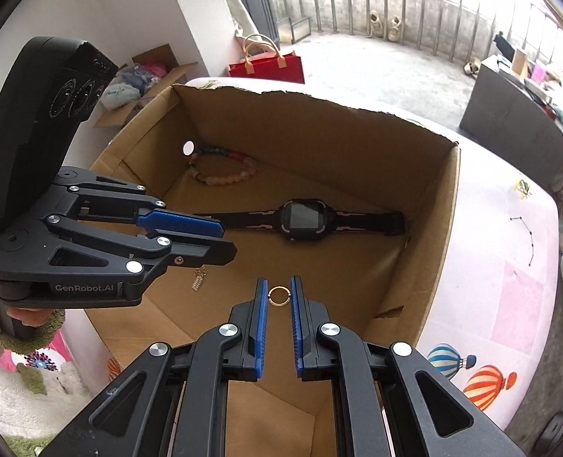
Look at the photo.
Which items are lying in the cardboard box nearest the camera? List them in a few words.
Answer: A watch, a beaded bracelet, a ring and a small dangling trinket
In terms of depth, which comes first from the camera: the open cardboard box seen at (314, 133) or the black watch seen at (304, 219)?
Answer: The open cardboard box.
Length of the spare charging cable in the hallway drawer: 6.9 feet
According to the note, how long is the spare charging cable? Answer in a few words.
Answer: 6.9 feet
The spot at pixel (266, 93) is less than 3 inches from camera, true? Reply YES or NO.
Answer: NO.
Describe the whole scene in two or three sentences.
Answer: A black gripper reaches over an open cardboard box that holds a few pieces of jewelry and a watch. The box stands on a pale surface decorated with hot-air balloons. Behind it are a bright floor, a railing and assorted household items.
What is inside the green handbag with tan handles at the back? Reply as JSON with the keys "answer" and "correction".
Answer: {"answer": null, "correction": "The handbag with tan handles is red, not green, and its contents can't be seen."}
